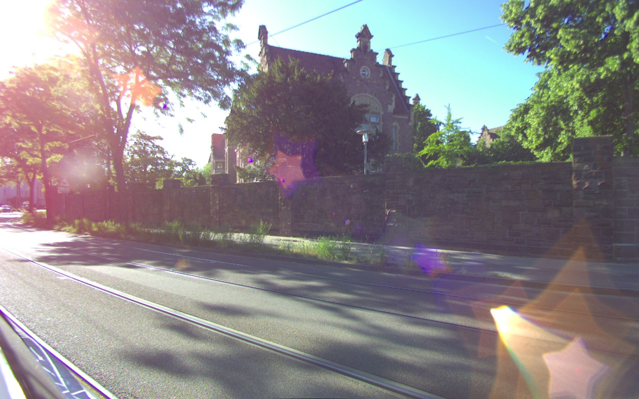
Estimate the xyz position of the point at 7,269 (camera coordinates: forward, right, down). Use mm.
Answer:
(7908, -7319, 1643)

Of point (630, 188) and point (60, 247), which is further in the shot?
point (60, 247)

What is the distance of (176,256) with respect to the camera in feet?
33.4

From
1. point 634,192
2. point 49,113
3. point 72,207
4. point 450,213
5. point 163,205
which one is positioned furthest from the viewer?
point 72,207

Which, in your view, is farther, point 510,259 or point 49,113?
point 49,113

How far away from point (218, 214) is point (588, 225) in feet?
45.8

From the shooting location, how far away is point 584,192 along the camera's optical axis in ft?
24.8

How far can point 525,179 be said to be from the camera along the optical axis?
837 cm

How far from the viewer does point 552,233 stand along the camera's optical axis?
7971 millimetres

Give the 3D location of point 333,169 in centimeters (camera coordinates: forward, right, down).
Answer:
(1972, 116, -166)

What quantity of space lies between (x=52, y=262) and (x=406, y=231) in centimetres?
1011

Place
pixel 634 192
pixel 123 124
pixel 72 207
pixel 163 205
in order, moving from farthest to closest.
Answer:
pixel 72 207 > pixel 163 205 > pixel 123 124 > pixel 634 192

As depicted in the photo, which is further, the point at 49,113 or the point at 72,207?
the point at 72,207

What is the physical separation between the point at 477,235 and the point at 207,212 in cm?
1263

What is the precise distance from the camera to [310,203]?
41.8ft

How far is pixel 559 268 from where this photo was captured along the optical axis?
680 cm

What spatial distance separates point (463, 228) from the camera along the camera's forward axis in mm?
9280

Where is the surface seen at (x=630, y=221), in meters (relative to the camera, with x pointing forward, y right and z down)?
(7.18, 6.83, 0.49)

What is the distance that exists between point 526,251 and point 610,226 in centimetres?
172

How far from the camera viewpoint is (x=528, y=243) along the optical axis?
830 centimetres

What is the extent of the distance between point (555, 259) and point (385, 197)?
4.69 meters

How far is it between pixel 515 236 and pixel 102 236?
1716 cm

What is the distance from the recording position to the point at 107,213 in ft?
82.7
